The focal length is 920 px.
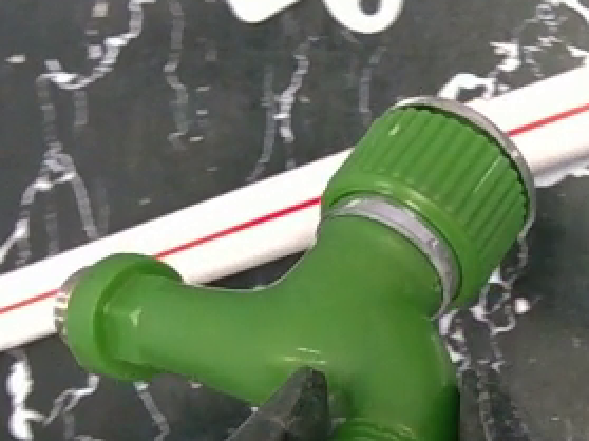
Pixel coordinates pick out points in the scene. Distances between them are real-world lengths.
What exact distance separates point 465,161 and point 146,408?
19.8 centimetres

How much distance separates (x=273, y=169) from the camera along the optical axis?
310mm

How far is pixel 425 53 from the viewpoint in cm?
28.7

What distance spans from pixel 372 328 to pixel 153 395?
0.639ft

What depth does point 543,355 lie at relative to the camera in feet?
0.91

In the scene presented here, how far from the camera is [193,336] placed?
175mm

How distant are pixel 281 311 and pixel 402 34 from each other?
0.15m

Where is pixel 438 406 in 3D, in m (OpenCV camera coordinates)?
(0.024, 0.030, 0.147)

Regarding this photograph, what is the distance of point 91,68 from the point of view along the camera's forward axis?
0.34 m

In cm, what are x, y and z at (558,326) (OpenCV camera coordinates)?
(8.2, 3.3, 27.5)

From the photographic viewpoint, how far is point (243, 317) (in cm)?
16.8

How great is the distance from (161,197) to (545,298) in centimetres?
13.6

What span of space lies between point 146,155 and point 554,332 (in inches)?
5.95

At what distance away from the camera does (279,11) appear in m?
0.31

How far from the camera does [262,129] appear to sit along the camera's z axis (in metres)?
0.31

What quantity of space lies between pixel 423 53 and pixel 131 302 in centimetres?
14.1

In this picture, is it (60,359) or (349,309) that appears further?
(60,359)

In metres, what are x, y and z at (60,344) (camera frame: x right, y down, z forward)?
(-0.083, 0.046, 0.347)

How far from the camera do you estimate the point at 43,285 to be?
32.4 centimetres
